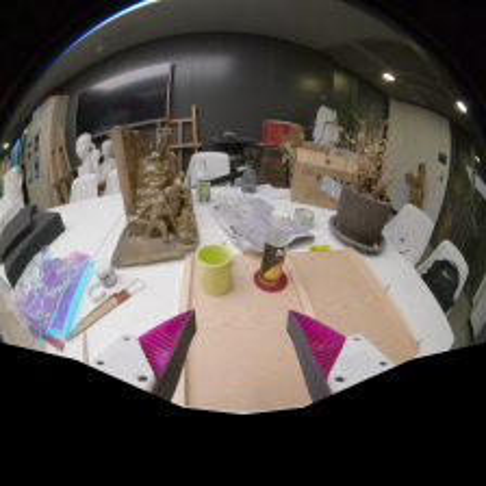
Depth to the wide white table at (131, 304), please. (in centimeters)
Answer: Around 37.5 centimeters.
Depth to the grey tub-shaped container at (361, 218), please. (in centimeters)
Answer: Around 56.5 centimeters.
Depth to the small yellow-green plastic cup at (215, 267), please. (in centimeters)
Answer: Around 37.4 centimeters.
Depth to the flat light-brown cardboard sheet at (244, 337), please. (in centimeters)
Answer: Around 34.3 centimeters.
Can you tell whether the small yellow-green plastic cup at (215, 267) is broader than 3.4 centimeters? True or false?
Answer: true
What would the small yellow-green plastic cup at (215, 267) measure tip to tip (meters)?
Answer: Roughly 0.114 meters at its longest.
